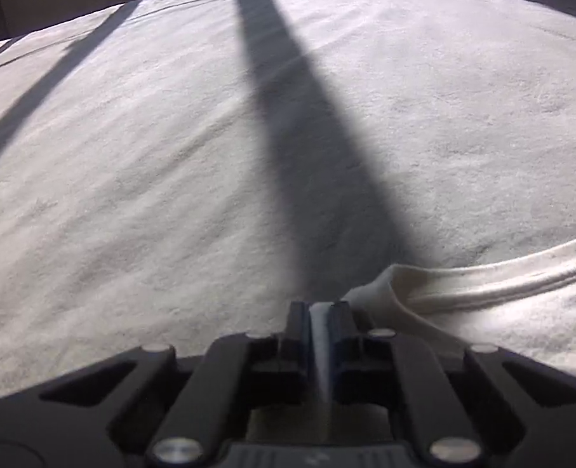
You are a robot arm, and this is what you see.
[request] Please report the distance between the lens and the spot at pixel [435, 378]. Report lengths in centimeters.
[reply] ~8.3 centimeters
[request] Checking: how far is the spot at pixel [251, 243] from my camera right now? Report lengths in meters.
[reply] ~0.212 meters
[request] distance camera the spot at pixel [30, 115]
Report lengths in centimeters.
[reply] ~43.4 centimeters
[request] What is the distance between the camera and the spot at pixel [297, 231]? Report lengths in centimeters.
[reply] ~21.3 centimeters
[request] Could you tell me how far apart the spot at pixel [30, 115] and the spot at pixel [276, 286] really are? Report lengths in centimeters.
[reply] ~38.9 centimeters
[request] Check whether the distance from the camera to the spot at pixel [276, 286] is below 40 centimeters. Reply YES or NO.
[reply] YES
